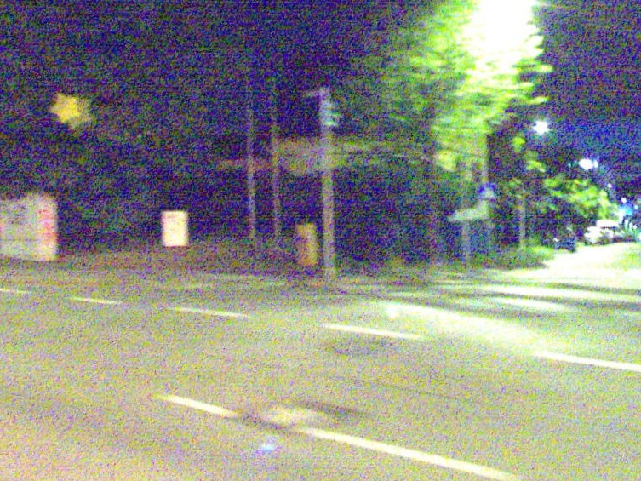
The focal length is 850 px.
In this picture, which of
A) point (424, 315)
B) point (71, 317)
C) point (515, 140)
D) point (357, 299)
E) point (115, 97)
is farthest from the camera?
point (515, 140)

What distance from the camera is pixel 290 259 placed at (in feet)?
85.7

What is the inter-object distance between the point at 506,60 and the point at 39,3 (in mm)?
14400

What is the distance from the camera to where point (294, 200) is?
34.6 m

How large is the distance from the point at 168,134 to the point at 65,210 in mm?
3881

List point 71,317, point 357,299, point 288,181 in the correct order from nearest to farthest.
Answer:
point 71,317 < point 357,299 < point 288,181

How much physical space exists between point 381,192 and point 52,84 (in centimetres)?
1261

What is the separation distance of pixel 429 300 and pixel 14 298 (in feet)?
20.9

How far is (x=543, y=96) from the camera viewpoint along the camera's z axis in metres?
23.1

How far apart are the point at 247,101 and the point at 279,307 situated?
19218 millimetres

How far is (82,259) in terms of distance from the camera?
73.6 feet

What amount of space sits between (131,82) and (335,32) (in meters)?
5.68

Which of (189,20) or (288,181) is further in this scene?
(288,181)

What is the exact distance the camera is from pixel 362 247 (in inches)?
1202

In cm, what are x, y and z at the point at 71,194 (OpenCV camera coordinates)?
(-634, -117, 2237)

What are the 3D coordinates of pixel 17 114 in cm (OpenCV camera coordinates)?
(-743, -305, 2150)

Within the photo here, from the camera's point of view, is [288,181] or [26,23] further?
[288,181]

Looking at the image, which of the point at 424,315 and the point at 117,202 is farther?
the point at 117,202

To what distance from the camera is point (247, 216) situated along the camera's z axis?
3604cm

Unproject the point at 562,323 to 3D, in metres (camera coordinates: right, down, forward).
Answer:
(2.82, 0.93, 9.77)

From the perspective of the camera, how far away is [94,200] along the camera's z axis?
23.6 meters

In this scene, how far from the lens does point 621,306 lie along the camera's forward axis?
12.0 m

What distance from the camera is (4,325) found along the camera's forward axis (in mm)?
10501
